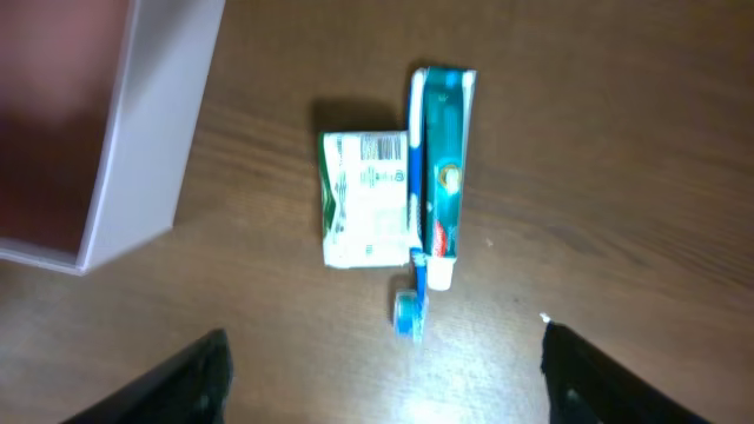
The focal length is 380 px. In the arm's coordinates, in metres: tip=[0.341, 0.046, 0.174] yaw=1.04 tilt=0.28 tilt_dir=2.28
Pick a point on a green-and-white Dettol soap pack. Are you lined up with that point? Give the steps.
Green-and-white Dettol soap pack: at (362, 157)
Spot straight below the gripper: (352, 226)
Error right in the picture ≈ 0.006 m
Error up in the picture ≈ 0.043 m
Picture right, in the arm's axes = (cos(yaw), sin(yaw)) = (cos(1.04), sin(1.04)) = (0.506, 0.862)
Picture up, in the arm's axes = (-sin(yaw), cos(yaw)) = (-0.862, 0.506)
Move = error right × picture right + error up × picture up = 0.006 × (0.506, 0.862) + 0.043 × (-0.862, 0.506) = (-0.034, 0.027) m
New position = tip + move = (0.341, 0.046) + (-0.034, 0.027) = (0.307, 0.073) m
Length of the move = √((-0.034)² + 0.027²) = 0.043 m
Lined up (within 0.02 m)? 0.043 ≥ 0.02, so no
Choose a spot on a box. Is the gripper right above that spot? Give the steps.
Box: at (106, 213)
Spot straight below the gripper: (352, 226)
Error right in the picture ≈ -0.115 m
Error up in the picture ≈ 0.018 m
Picture right, in the arm's axes = (cos(yaw), sin(yaw)) = (cos(1.04), sin(1.04)) = (0.506, 0.862)
Picture up, in the arm's axes = (-sin(yaw), cos(yaw)) = (-0.862, 0.506)
Move = error right × picture right + error up × picture up = -0.115 × (0.506, 0.862) + 0.018 × (-0.862, 0.506) = (-0.074, -0.090) m
New position = tip + move = (0.341, 0.046) + (-0.074, -0.090) = (0.267, -0.044) m
Length of the move = √((-0.074)² + (-0.090)²) = 0.117 m
Lined up (within 0.02 m)? 0.117 ≥ 0.02, so no
